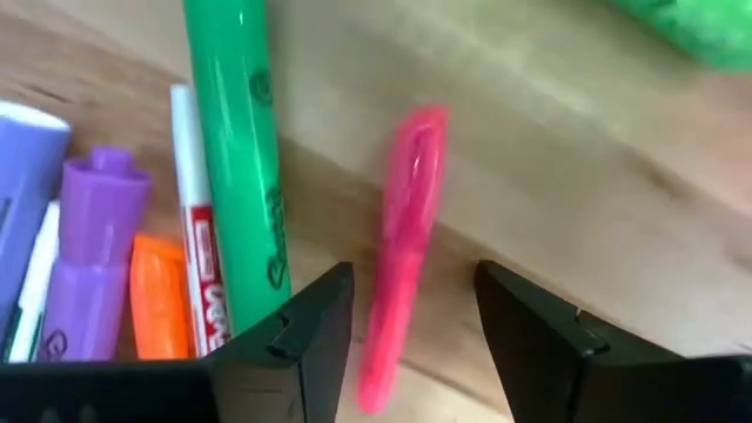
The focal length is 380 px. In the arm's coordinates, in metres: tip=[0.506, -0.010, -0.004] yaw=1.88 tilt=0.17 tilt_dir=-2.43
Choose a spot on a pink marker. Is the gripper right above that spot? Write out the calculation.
Pink marker: pixel (398, 246)
Where the gripper would land: (419, 275)
Offset right in the picture ≈ -0.006 m
Offset up in the picture ≈ 0.011 m
Picture right, in the arm's axes = (cos(yaw), sin(yaw)) = (cos(1.88), sin(1.88)) = (-0.304, 0.953)
Picture up, in the arm's axes = (-sin(yaw), cos(yaw)) = (-0.953, -0.304)
Move = offset right × picture right + offset up × picture up = -0.006 × (-0.304, 0.953) + 0.011 × (-0.953, -0.304) = (-0.009, -0.009) m
Goal = tip + move = (0.506, -0.010) + (-0.009, -0.009) = (0.497, -0.019) m
Length of the move = √((-0.009)² + (-0.009)²) = 0.013 m
Lined up (within 0.02 m)? 0.013 < 0.02, so yes
